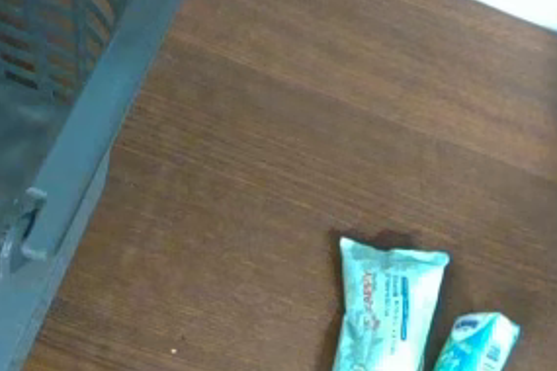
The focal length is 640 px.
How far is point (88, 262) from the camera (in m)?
0.478
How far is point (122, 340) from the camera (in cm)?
46.9
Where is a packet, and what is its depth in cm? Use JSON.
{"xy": [393, 278], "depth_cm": 49.1}
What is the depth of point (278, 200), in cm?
51.5
